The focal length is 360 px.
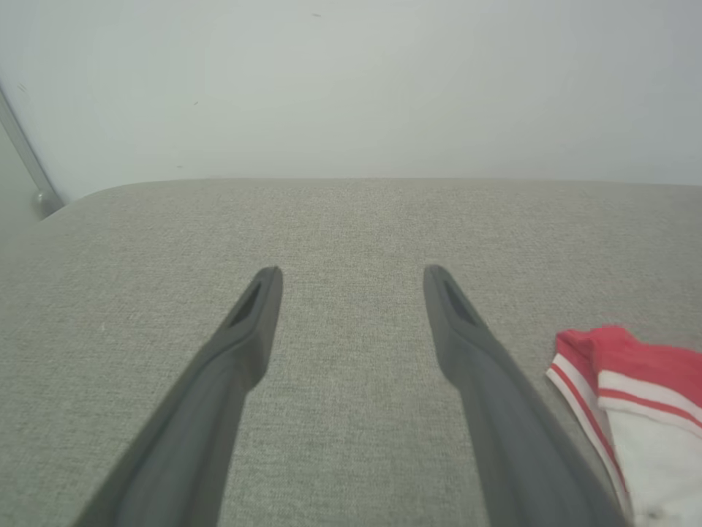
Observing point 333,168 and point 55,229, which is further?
point 333,168

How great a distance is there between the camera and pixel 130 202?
15.98 inches

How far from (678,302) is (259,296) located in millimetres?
282

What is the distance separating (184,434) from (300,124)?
1.921 feet

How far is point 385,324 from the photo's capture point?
22.8 cm

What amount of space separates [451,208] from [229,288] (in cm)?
21.8

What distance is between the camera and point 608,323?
21.8 centimetres

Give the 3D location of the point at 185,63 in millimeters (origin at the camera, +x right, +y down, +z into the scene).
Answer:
(-255, -309, 546)

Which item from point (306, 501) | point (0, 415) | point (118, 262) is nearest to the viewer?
point (306, 501)

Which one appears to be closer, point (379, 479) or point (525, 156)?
point (379, 479)

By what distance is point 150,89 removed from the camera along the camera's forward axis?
0.58 meters

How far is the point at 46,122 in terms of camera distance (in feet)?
2.07

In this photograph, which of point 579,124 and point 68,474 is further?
point 579,124

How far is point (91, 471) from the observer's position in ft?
0.56

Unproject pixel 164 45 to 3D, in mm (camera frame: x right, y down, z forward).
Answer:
(-282, -330, 532)

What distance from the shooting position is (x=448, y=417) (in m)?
0.18

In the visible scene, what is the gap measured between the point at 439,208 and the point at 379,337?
0.18 metres

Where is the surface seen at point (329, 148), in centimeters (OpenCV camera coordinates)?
(-3.6, -19.6, 60.8)

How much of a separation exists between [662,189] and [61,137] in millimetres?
928

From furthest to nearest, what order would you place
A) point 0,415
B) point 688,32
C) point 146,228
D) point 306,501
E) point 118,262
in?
point 688,32, point 146,228, point 118,262, point 0,415, point 306,501

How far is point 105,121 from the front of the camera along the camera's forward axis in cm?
62.0

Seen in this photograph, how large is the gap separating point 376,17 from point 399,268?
40.6cm

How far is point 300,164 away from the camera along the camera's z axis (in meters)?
0.63
